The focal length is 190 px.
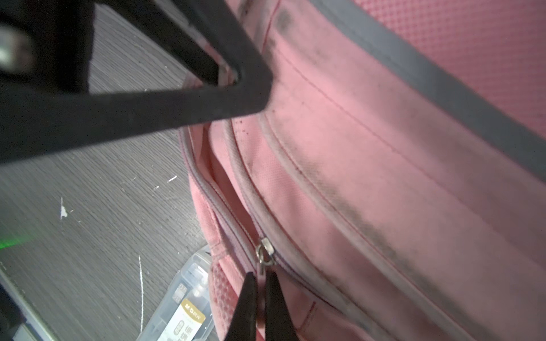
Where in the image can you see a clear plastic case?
(186, 304)

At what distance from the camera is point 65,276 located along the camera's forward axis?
196 millimetres

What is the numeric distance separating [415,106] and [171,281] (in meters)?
0.204

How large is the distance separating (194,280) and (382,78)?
172mm

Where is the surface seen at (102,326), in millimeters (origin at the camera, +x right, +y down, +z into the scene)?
(-156, 142, 186)

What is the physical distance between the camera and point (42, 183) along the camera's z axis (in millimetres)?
202

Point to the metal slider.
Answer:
(266,247)

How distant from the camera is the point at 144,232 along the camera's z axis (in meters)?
0.177

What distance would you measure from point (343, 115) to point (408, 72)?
0.022 metres

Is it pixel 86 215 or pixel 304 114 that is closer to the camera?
pixel 304 114

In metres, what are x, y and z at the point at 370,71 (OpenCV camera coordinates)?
(0.038, -0.032, 0.066)

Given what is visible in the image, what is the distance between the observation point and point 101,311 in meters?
0.186

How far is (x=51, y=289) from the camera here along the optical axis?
199 mm

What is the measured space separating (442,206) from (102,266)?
0.260m

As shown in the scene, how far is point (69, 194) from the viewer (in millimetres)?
195

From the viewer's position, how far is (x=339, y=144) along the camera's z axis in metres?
0.072

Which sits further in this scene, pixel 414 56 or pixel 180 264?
pixel 180 264

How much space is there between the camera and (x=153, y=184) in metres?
0.175
